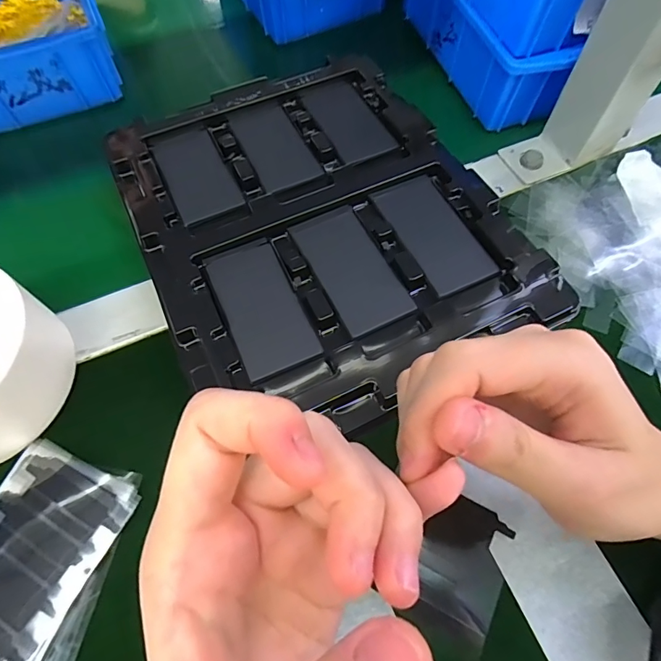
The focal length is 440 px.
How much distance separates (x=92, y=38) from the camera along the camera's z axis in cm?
35.1

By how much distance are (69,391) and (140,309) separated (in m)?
0.067

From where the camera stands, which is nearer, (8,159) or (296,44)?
(8,159)

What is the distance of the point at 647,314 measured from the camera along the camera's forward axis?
0.285m

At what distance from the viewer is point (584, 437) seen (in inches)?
5.34

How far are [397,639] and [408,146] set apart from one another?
30.3cm

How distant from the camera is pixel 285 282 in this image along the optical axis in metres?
0.268

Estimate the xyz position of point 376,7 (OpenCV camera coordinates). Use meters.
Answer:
(0.046, -0.326, 0.441)

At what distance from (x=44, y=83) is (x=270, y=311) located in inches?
11.81

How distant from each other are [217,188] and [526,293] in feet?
0.703

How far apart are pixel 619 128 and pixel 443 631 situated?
1.172 ft

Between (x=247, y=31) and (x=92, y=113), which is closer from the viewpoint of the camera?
(x=92, y=113)

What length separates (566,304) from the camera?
0.821ft

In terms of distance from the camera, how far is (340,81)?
35.5 centimetres

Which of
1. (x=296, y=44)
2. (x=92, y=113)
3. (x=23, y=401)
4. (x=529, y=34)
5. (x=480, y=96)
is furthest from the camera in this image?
(x=296, y=44)

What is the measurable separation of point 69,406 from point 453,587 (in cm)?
24.3

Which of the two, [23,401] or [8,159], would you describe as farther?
[8,159]

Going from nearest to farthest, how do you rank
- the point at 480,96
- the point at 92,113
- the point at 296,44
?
the point at 480,96 < the point at 92,113 < the point at 296,44

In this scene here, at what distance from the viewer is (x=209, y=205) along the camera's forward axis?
29.9cm

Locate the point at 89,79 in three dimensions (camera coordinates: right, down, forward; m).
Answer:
(-0.205, -0.214, 0.373)

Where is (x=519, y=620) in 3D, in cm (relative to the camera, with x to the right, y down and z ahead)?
(9.2, 14.0, 21.2)

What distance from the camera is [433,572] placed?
0.727 feet

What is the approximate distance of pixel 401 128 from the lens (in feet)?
1.061
